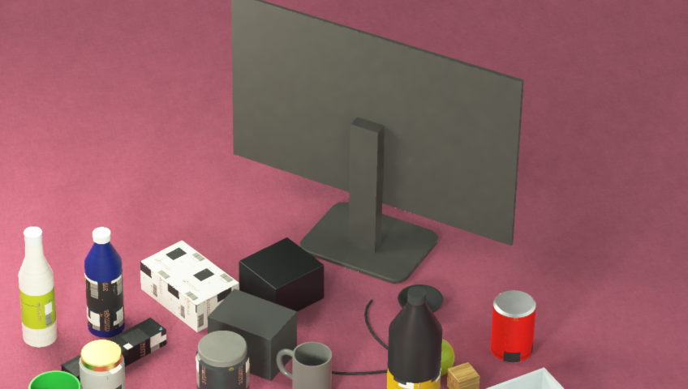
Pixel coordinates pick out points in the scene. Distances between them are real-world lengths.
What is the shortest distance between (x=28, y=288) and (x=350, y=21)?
1202 mm

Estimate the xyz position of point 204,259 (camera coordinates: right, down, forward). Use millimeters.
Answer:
(-250, 117, 4753)

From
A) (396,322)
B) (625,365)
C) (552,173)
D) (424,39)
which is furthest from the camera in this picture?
(424,39)

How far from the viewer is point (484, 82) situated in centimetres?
455.7

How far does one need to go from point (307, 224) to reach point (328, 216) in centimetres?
4.4

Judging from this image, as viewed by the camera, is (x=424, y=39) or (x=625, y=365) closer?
(x=625, y=365)

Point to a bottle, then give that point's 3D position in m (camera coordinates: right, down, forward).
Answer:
[104, 287], at (-0.415, 0.161, 4.606)

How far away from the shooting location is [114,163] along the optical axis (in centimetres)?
509.3

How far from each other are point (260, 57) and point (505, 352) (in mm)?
695

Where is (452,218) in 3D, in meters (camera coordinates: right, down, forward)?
(0.194, 0.043, 4.761)

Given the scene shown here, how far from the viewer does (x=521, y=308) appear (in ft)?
15.03

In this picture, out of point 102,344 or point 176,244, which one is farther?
point 176,244

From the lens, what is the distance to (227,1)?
556.1cm

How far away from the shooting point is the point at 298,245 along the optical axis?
489.5 centimetres

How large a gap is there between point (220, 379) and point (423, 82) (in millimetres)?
639

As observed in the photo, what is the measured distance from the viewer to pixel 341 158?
15.791 ft

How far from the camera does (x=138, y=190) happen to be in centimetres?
502.3

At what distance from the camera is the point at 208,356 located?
14.541ft
